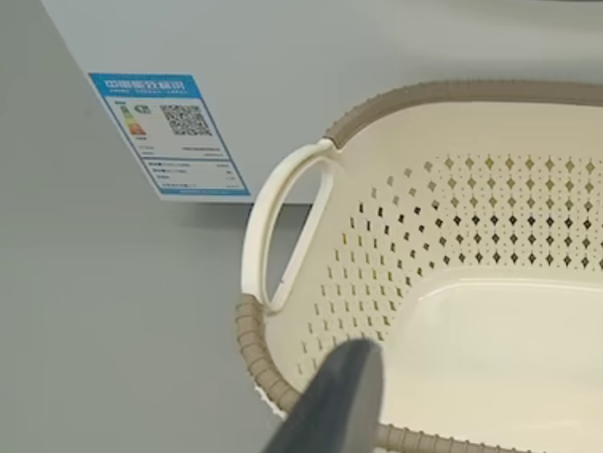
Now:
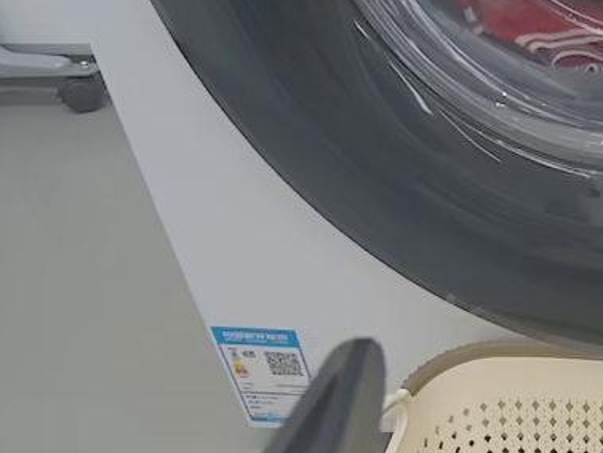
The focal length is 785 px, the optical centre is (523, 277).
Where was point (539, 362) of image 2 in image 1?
[496, 108]
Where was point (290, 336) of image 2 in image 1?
[188, 84]
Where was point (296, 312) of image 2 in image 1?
[193, 54]
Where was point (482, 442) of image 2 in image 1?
[429, 209]
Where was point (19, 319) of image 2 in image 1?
out of view
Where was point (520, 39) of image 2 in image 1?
out of view
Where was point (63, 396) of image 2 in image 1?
out of view
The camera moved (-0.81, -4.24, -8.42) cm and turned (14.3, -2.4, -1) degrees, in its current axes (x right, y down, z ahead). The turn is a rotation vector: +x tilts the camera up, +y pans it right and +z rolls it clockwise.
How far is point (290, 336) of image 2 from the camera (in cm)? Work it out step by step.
Same point in image 1: (188, 84)
Lens distortion: small
Without the rotation = (188, 84) rotated by (-14.3, 2.4, 1) degrees = (237, 280)
Disparity in y = 280 − 336 = -56 px
Pixels from centre = 280 − 277 = 3 px
Depth = (focal length × move down − pixels from centre × move ahead) / disparity = (785 × (-4.24) − 3 × (-8.42)) / (-56) = (-3328.4 − (-25.26)) / (-56) = -3303.14 / (-56) = 59.0 cm
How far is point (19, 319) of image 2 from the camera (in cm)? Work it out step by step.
Same point in image 1: out of view, so can't triangulate
Depth by eye ≈ 81.3 cm
